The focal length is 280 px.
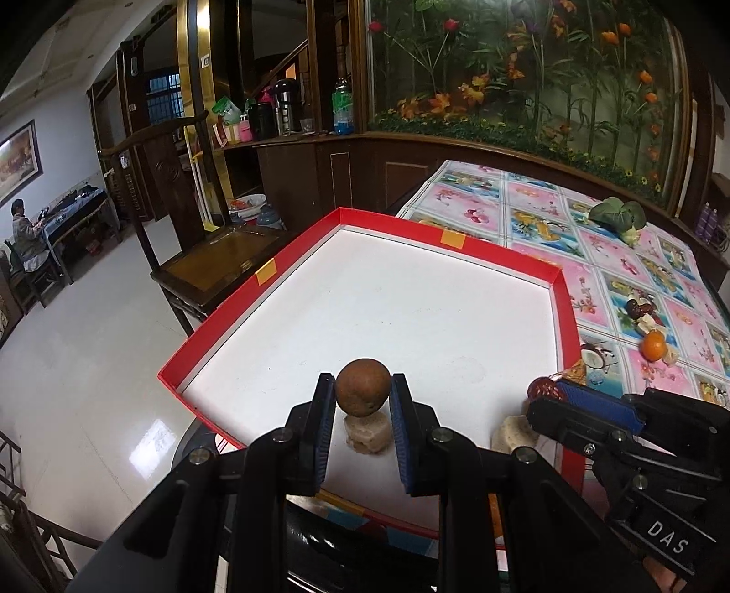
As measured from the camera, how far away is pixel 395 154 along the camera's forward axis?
1266 mm

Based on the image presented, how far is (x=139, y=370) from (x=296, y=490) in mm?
1487

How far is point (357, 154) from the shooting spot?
1.326 m

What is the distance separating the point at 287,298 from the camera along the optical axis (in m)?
0.236

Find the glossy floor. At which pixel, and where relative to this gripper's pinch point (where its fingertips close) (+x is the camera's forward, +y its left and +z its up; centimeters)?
(151,445), offset (64.9, 83.4, -50.6)

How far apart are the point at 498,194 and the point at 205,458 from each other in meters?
0.589

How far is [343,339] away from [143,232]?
0.934 metres

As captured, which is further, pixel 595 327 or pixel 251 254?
pixel 251 254

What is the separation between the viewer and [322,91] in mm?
1165

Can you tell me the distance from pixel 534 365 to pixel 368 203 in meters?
1.479

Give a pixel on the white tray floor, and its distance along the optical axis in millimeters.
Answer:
(388, 310), 227 millimeters

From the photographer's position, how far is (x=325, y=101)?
1210 millimetres

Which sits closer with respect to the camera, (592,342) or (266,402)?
(266,402)

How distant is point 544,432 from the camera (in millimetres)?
99

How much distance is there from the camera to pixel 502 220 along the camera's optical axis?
0.389m

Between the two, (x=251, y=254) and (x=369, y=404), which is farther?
(x=251, y=254)

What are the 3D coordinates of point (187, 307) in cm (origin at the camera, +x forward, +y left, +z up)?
(78.9, 56.6, 0.3)

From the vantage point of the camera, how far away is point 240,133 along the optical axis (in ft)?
4.452

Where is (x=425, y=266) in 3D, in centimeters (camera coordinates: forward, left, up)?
(27.4, -6.4, 4.2)
